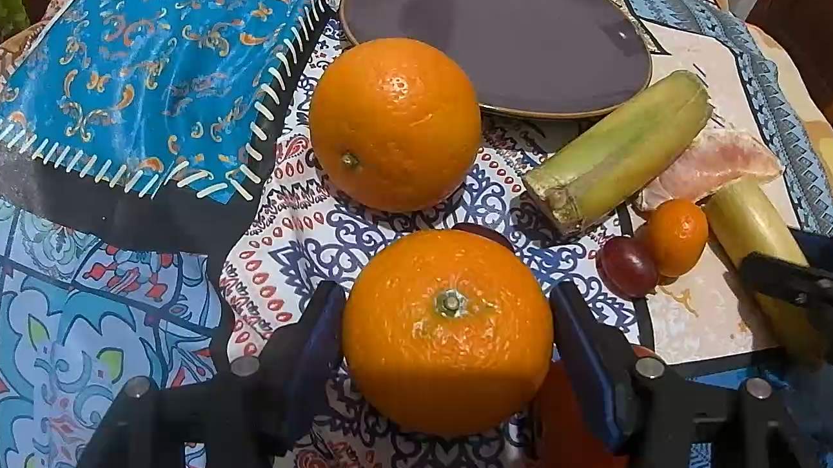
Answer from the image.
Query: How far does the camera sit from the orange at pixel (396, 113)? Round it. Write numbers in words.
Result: twelve centimetres
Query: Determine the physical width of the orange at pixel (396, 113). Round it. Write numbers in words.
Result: six centimetres
